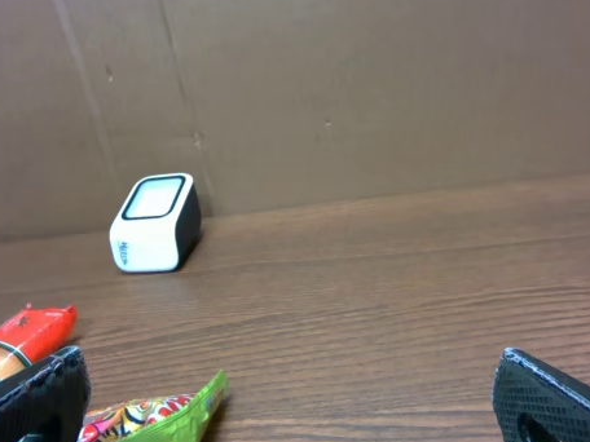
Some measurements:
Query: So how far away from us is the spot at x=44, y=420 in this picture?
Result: 79 millimetres
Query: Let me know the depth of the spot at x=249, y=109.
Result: 588 millimetres
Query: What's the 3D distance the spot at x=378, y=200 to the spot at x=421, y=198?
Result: 60 millimetres
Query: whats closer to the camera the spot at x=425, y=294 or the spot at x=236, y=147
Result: the spot at x=425, y=294
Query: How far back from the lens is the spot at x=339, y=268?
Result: 469 millimetres
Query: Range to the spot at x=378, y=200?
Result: 612 millimetres
